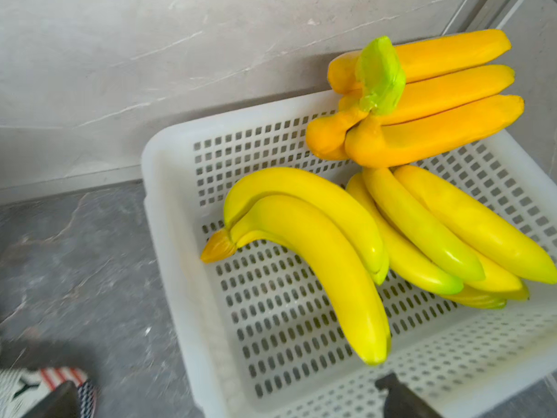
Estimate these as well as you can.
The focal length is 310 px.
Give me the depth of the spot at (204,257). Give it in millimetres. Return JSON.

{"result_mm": 296}

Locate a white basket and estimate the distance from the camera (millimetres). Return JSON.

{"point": [168, 240], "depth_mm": 211}

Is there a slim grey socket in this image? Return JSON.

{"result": false}

